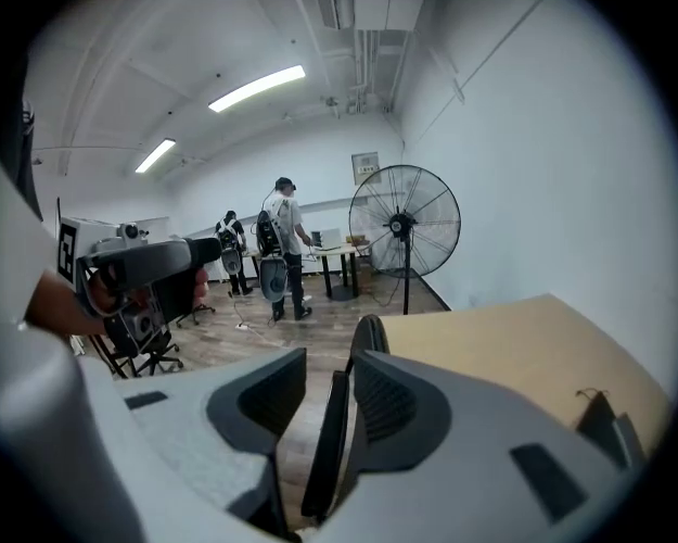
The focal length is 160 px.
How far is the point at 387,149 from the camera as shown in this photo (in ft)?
8.323

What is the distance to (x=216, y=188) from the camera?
2.964m

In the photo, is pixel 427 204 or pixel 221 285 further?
pixel 221 285

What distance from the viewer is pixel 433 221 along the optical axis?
95.6 centimetres

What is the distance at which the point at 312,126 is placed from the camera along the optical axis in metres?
2.478

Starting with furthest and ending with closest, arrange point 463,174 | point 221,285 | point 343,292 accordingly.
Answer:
point 221,285 > point 343,292 > point 463,174

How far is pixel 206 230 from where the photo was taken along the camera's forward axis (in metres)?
3.333

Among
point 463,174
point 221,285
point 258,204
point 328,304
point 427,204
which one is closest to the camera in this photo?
point 427,204

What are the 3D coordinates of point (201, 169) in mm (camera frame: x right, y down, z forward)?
(-3251, -2463, 2808)

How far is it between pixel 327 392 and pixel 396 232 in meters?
1.268

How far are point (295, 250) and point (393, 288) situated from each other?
5.401 ft

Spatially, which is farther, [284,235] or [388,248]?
[284,235]

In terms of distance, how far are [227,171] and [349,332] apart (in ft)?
13.116

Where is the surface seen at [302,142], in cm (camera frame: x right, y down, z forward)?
(-66.4, -243.6, 259.9)

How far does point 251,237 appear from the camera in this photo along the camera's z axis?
3361mm

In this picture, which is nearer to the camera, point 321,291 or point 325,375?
point 325,375

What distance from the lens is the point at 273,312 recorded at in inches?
78.25

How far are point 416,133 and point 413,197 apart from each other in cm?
184.6

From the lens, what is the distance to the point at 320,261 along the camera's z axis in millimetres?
3429

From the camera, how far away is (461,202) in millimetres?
1310

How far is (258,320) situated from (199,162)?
393.7 cm

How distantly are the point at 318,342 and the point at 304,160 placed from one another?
3078mm

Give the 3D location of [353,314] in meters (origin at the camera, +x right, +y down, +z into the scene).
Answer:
(0.177, 0.533, 2.003)
